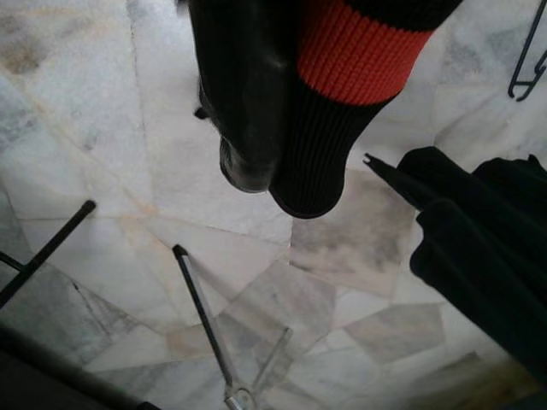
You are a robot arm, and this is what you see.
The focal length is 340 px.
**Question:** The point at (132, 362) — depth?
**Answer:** 97.9 cm, roughly.

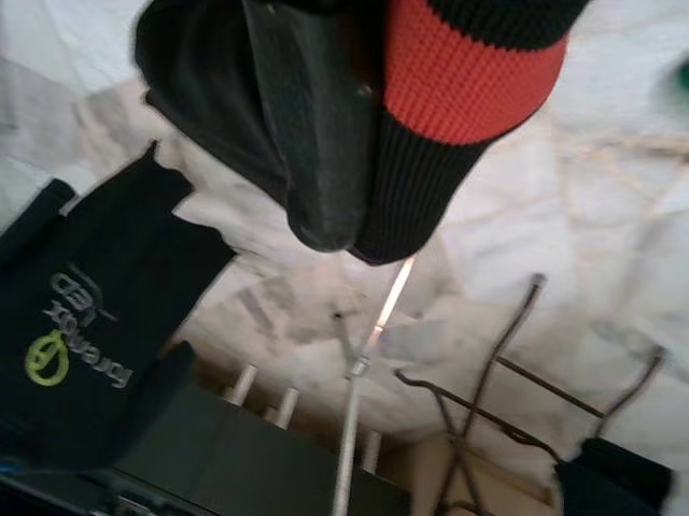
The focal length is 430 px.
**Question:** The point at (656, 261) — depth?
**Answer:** 96.2 cm, roughly.

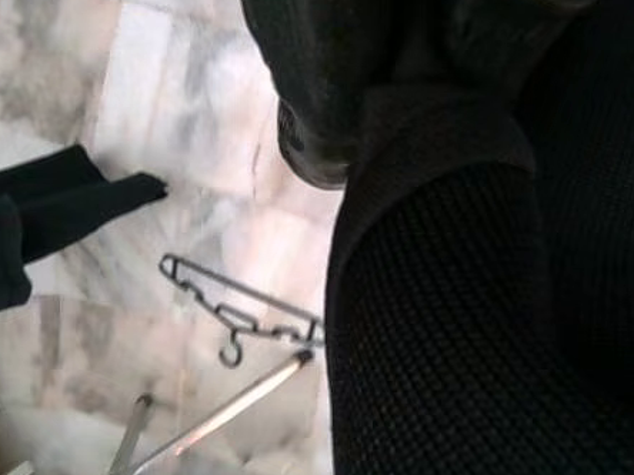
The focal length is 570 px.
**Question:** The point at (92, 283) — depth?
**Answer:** 120.6 cm, roughly.

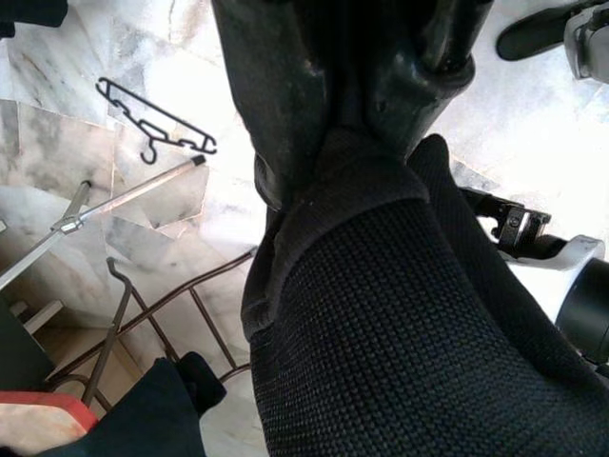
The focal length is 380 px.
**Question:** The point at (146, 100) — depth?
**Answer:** 97.1 cm, roughly.

